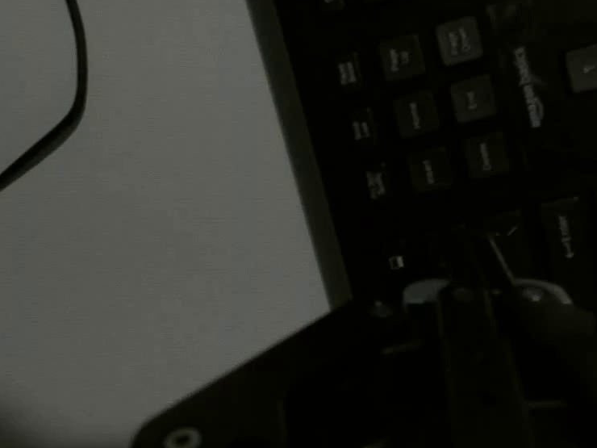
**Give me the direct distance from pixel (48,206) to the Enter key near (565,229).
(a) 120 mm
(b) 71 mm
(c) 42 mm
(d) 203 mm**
d

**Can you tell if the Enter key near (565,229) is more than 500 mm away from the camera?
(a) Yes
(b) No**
b

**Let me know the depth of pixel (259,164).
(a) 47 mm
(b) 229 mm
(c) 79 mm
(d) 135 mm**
b

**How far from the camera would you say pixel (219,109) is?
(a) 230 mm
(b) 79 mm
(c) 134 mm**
a

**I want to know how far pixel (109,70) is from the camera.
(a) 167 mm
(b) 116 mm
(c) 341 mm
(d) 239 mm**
d

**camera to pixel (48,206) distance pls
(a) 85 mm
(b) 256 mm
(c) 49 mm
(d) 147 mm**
b

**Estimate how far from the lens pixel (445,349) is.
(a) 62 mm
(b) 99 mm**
b

